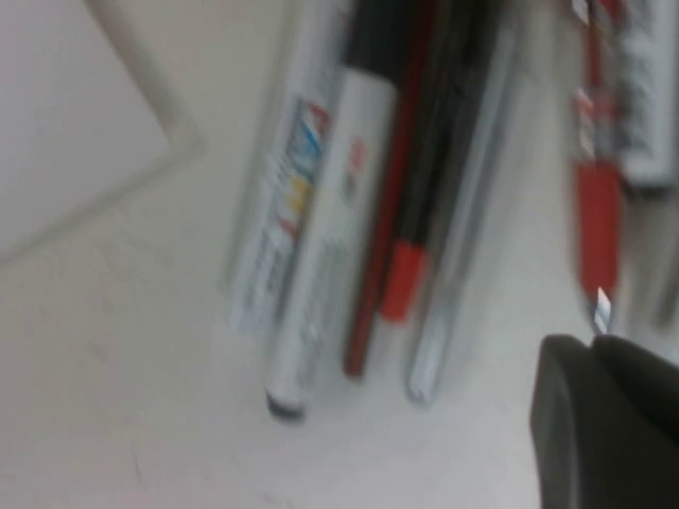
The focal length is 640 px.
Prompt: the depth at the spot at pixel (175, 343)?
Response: Around 8.7 inches.

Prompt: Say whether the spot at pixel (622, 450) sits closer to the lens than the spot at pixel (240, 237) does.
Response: yes

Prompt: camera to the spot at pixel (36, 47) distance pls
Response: Roughly 7.6 inches.

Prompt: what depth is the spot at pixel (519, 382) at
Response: It's about 8.7 inches away.

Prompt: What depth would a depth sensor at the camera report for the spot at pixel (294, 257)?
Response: I'd estimate 7.8 inches.

